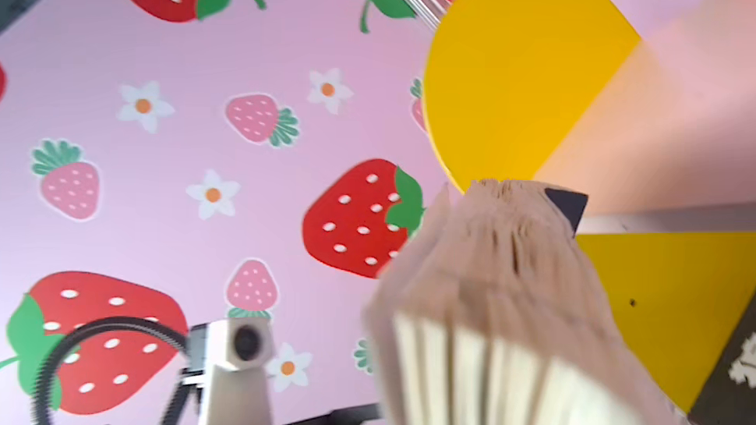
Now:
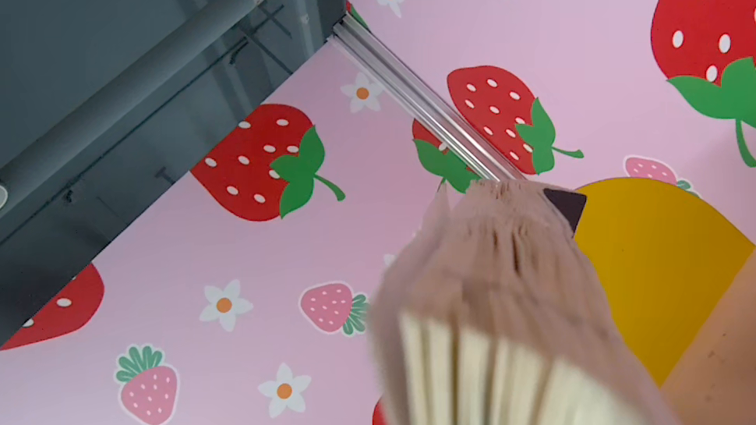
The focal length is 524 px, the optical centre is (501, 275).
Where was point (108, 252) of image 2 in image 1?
[5, 38]
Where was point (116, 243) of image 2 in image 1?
[13, 30]
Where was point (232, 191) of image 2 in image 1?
out of view
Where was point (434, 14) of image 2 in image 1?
out of view
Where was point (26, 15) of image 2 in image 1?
out of view
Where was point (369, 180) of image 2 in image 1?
out of view
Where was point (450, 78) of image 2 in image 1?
out of view
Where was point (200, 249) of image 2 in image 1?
[111, 46]
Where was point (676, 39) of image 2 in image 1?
out of view
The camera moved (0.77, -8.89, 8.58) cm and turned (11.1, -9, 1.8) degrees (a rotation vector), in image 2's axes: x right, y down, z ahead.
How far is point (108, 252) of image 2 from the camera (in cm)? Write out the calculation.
Match in image 1: (5, 38)
Lens distortion: small, but non-square pixels can throw off triangulation
Estimated depth ≈ 67.6 cm
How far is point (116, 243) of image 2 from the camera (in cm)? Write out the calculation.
Match in image 1: (13, 30)
Lens distortion: small, but non-square pixels can throw off triangulation
Estimated depth ≈ 68.1 cm
